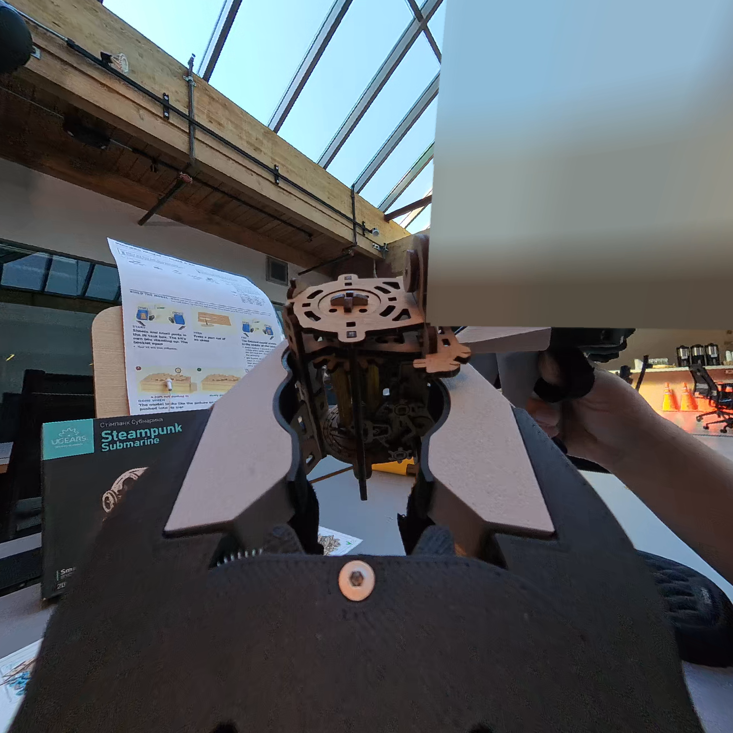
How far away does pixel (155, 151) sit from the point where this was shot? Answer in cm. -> 316.0
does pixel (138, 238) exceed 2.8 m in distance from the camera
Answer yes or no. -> yes
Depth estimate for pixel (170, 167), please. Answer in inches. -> 132.7
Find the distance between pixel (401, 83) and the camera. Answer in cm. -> 405.4
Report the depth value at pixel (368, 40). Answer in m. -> 3.518
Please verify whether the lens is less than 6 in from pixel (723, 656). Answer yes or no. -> no
